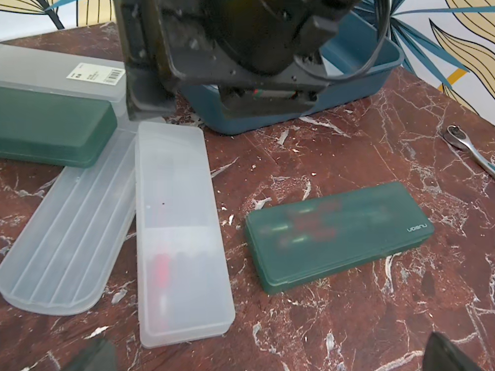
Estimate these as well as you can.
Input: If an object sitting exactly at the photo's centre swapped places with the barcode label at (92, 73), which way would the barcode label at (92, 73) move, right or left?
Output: right
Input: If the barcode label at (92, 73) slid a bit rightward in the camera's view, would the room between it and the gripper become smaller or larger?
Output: smaller
